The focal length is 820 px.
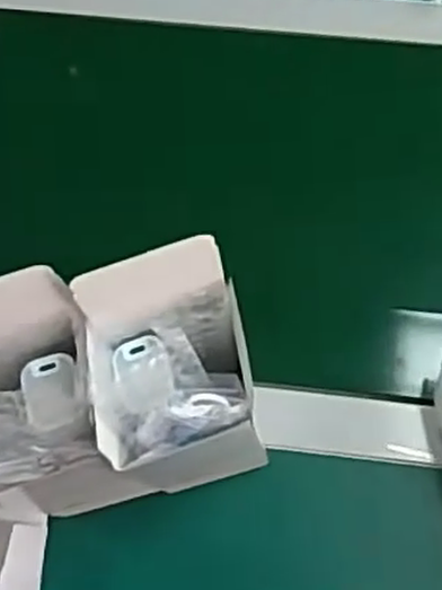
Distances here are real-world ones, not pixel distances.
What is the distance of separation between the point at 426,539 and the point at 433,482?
0.126 feet

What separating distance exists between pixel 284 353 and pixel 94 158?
275 mm

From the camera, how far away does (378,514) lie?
57.5 centimetres

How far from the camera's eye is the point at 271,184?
0.826m

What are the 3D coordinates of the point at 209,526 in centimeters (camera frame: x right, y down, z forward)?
(-0.7, 15.9, 58.2)

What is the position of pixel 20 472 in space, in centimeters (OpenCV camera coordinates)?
(-10.3, 9.1, 43.9)

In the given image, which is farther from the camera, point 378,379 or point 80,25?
point 378,379

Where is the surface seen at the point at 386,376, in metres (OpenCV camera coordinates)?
(0.168, 0.081, 0.823)

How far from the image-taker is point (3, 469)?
435mm

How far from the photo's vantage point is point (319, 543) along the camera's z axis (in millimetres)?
580

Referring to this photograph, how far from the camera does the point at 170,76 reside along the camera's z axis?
78.0 centimetres

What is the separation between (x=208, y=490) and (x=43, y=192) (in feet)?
1.156

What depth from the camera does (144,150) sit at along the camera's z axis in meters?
0.806

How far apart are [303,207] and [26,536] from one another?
17.05 inches

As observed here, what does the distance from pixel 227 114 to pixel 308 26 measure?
12.4 centimetres

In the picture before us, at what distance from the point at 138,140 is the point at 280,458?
1.193 feet

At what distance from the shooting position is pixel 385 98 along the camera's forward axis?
78.8cm

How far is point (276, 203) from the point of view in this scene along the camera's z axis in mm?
830

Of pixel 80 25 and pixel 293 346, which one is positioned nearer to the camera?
pixel 80 25

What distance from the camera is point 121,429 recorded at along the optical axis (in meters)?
0.434
